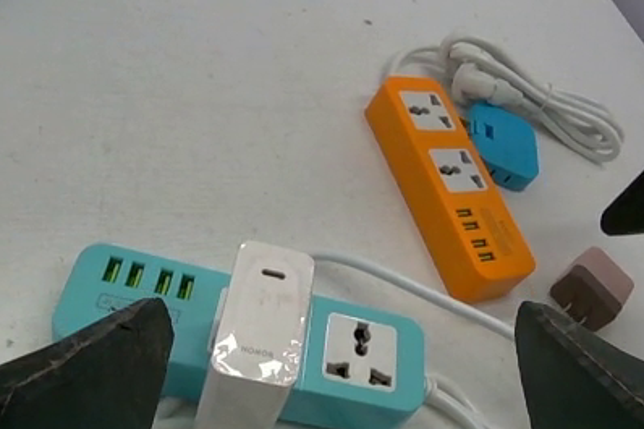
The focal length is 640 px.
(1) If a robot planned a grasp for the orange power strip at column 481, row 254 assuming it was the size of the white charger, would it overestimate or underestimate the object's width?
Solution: Underestimate.
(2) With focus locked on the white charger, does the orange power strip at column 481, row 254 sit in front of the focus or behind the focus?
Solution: Behind the focus.
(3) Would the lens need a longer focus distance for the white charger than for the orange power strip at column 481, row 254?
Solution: No.
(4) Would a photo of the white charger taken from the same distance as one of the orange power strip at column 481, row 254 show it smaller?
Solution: Yes.
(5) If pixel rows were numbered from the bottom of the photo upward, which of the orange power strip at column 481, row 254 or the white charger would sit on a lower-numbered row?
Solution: The white charger.
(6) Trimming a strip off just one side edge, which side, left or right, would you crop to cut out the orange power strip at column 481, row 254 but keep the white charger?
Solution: Right.
